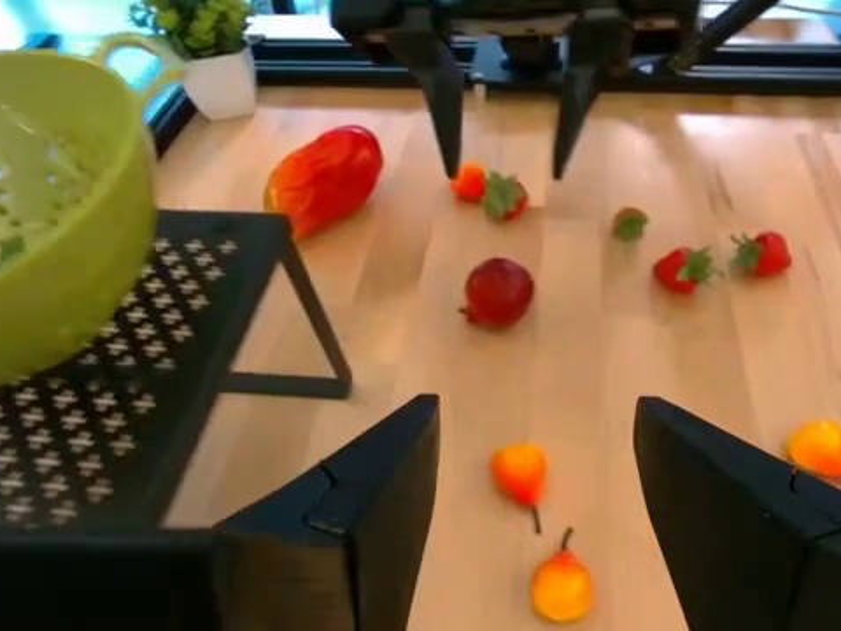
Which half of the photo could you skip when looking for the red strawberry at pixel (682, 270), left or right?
left
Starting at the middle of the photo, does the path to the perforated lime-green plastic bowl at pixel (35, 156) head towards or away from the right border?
away from
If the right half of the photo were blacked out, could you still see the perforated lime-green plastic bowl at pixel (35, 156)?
yes
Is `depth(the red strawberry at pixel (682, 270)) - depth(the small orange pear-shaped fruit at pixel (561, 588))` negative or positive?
positive
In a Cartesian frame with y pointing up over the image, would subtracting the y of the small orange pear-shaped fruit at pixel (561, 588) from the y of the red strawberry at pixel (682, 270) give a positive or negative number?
positive
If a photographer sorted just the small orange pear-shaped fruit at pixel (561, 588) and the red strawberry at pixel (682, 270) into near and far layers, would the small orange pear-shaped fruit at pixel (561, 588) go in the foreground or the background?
the foreground
